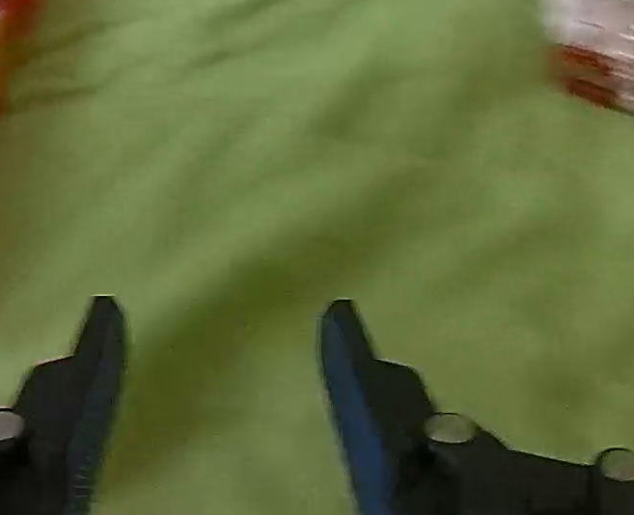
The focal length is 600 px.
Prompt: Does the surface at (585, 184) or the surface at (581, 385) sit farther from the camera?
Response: surface at (585, 184)

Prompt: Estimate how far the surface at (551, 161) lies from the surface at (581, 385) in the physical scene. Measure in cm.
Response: 8.1

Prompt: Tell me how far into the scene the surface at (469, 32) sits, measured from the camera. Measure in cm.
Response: 21.4

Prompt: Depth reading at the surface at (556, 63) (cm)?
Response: 21.3

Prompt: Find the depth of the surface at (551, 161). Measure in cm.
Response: 19.7

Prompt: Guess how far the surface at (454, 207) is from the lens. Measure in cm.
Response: 19.1

